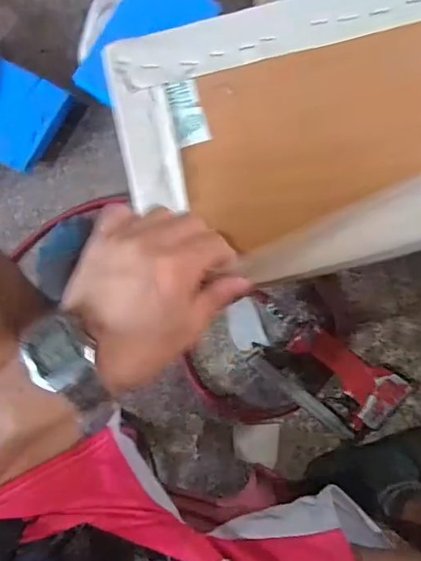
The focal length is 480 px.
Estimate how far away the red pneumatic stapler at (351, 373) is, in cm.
67.2
